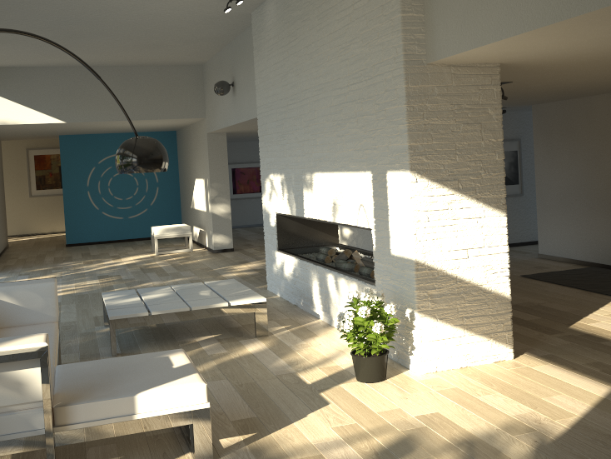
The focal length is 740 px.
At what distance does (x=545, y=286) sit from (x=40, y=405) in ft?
17.9

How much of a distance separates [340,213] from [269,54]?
2.40 m

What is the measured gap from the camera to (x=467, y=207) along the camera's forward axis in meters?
4.73

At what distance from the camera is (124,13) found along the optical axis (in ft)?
25.2

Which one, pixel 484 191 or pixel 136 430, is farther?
pixel 484 191

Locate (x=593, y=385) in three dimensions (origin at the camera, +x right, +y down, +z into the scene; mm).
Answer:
(1662, 897, 4291)

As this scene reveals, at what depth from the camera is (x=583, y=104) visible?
27.4 feet

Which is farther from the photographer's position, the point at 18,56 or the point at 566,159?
the point at 18,56

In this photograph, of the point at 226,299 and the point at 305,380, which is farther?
the point at 226,299

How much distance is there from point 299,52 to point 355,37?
1.36 metres

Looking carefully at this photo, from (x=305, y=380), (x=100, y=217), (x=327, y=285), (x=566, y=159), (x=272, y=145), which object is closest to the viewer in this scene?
(x=305, y=380)

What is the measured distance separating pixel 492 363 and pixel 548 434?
4.12ft

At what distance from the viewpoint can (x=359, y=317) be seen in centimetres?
455

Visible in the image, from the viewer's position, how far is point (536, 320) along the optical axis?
5996 millimetres

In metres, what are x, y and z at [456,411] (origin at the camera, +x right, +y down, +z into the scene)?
(0.81, 0.97, 4.00)

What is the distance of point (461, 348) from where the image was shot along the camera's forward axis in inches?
188

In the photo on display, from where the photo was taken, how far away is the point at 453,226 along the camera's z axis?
4711 millimetres

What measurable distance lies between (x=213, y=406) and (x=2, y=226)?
11603 millimetres

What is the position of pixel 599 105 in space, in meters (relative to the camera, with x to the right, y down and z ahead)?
(3.27, -1.38, 8.08)

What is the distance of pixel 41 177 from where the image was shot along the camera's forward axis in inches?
710

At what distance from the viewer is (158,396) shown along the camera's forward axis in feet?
11.3

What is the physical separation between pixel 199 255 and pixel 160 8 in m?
5.16

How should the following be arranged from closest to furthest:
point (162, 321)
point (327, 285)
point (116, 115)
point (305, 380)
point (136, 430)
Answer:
point (136, 430) < point (305, 380) < point (162, 321) < point (327, 285) < point (116, 115)
